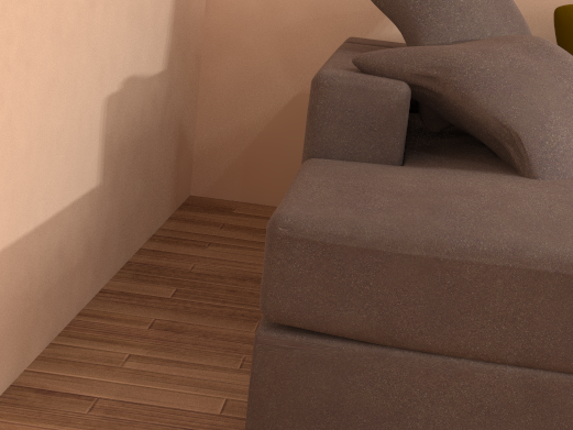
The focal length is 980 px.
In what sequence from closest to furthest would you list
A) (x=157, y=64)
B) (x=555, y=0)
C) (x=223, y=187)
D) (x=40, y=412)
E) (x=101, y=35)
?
(x=40, y=412)
(x=101, y=35)
(x=157, y=64)
(x=555, y=0)
(x=223, y=187)

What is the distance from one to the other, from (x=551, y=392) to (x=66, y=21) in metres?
1.40

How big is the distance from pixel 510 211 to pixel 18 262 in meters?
1.11

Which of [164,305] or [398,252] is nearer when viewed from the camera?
[398,252]

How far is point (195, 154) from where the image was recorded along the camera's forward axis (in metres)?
4.09

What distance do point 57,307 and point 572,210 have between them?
1340 millimetres

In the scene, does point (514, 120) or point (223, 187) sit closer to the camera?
point (514, 120)

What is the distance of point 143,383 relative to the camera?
2.39 metres

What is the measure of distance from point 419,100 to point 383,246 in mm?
828

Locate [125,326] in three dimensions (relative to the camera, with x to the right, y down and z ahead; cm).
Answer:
(-44, 31, 272)

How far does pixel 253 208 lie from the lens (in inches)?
159

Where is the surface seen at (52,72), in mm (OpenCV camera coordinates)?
(-546, -334, 2311)

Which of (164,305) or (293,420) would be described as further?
(164,305)

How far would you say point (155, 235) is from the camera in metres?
3.54

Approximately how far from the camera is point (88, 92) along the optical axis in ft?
8.53

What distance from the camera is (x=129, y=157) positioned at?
309 centimetres

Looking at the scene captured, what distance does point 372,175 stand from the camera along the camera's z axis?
7.55 ft

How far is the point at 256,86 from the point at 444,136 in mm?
1262

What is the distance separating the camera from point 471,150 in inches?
106

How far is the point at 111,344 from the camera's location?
102 inches

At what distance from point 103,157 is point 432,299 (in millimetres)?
1254

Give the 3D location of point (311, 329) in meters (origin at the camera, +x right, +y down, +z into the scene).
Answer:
(0.05, 0.23, 1.98)

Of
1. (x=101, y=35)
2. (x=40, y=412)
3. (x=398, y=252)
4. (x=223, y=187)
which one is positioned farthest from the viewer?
(x=223, y=187)
